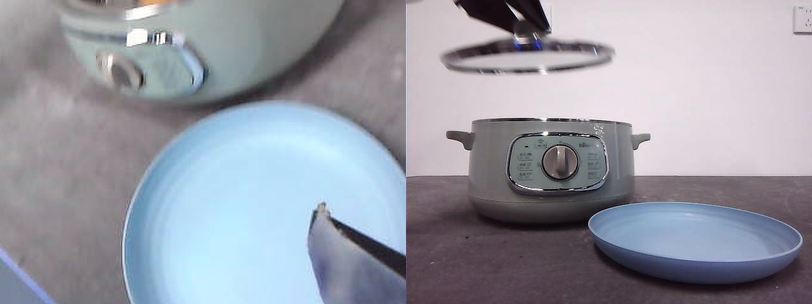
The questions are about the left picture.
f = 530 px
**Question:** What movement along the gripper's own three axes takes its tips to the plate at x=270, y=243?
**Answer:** Right: 10.3cm, down: 14.4cm, forward: 20.5cm.

